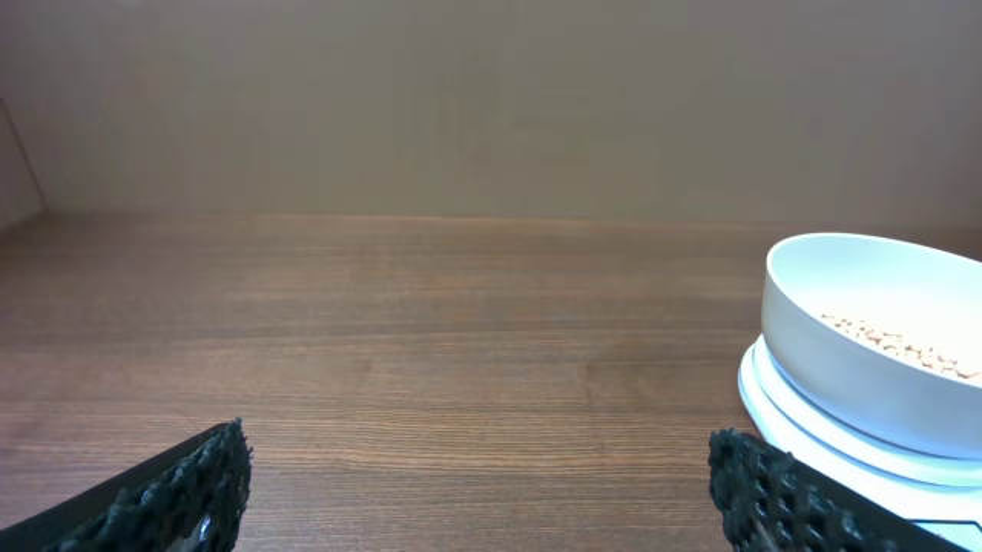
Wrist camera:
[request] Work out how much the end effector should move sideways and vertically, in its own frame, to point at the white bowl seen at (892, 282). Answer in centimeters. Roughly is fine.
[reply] 28 centimeters right / 9 centimeters down
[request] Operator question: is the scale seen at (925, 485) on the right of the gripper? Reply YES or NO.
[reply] YES
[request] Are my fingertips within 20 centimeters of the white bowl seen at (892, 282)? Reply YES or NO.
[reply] NO
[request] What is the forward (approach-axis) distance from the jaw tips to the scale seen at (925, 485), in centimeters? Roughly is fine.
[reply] 12 centimeters
